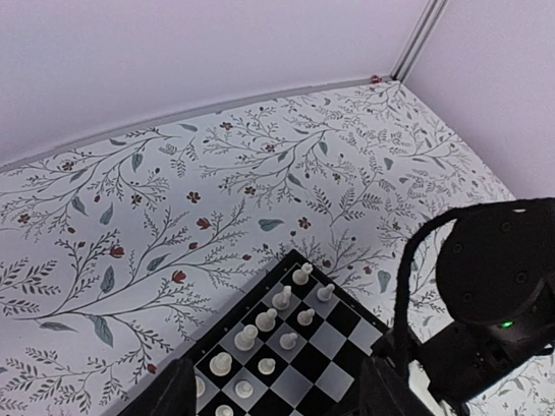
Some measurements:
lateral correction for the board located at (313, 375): right
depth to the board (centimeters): 30.6
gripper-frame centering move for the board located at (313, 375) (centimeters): 3.4 to the right and 19.7 down
